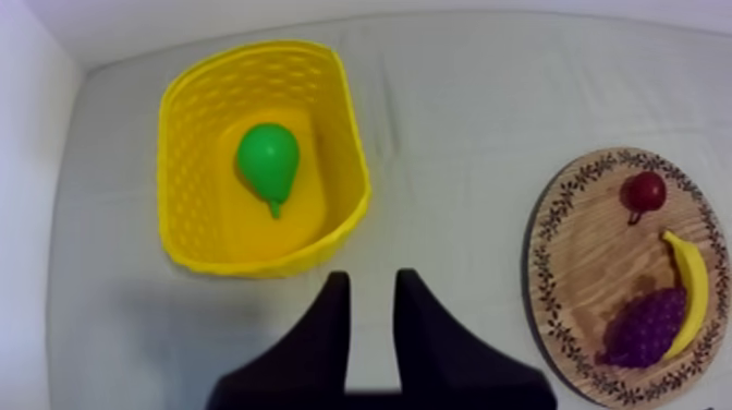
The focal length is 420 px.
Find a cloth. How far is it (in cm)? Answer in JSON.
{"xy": [467, 108], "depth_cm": 51.0}
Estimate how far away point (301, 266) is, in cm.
37.9
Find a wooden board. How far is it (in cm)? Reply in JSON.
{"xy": [577, 256], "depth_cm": 44.3}
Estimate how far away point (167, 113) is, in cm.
38.8
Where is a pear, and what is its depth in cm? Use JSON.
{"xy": [269, 158], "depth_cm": 42.0}
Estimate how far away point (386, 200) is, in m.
0.474
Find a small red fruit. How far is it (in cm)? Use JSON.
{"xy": [643, 193], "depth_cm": 42.8}
